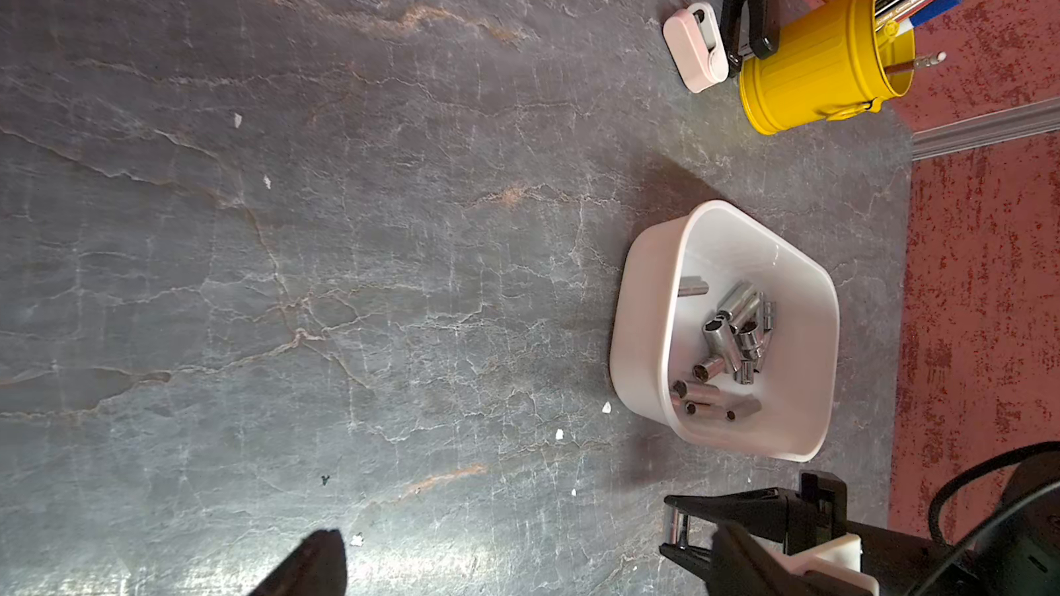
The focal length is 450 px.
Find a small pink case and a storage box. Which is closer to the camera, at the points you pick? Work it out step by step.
Small pink case: at (692, 47), depth ≈ 37.5 cm
Storage box: at (623, 343), depth ≈ 32.6 cm
Comparison: 32.6 < 37.5
Answer: storage box
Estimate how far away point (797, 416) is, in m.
0.426
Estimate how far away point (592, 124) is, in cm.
34.1
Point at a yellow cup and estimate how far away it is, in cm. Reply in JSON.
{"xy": [816, 75], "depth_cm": 39.7}
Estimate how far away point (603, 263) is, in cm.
34.6
